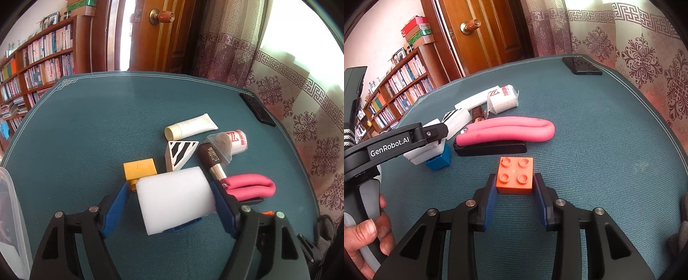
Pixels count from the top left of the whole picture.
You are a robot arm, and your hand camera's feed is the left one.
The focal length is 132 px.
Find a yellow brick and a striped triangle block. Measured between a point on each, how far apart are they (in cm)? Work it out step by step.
Yellow brick: pixel (139, 170), depth ≈ 12.8 cm
Striped triangle block: pixel (178, 155), depth ≈ 14.9 cm
Difference across the image ≈ 4.3 cm
Depth difference = 14.9 - 12.8 = 2.1 cm
Total distance = √(difference across the image² + depth difference²) = √(4.3² + 2.1²) = 4.8 cm
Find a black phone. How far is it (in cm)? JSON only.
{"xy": [257, 109], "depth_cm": 33.2}
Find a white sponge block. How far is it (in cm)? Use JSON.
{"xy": [173, 198], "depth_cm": 9.2}
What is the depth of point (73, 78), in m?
0.325
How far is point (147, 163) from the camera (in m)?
0.133
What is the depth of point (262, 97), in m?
0.450
